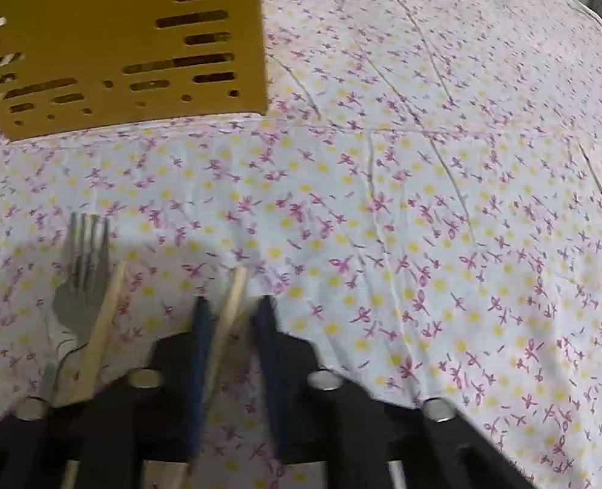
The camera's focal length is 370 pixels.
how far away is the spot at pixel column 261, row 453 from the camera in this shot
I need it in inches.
Approximately 4 in.
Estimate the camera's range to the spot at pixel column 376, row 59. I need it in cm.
It's roughly 19 cm from the lens.
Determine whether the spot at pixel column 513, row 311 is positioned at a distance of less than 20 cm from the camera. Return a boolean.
true
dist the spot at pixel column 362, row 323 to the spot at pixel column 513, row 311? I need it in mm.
About 64 mm, straight-line.
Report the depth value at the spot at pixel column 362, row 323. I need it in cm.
Depth: 13 cm.
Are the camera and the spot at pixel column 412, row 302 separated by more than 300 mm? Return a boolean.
false
